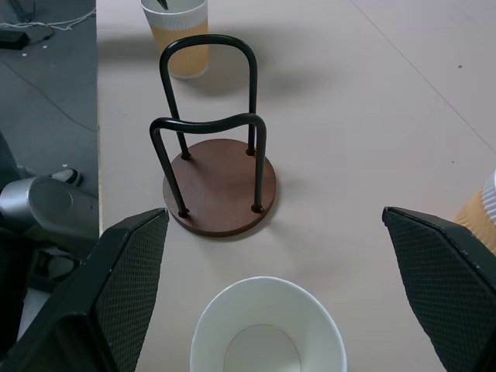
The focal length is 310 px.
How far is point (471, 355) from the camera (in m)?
0.064
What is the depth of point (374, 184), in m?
0.293
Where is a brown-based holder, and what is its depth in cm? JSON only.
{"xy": [225, 176], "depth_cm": 29.1}
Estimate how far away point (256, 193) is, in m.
0.243
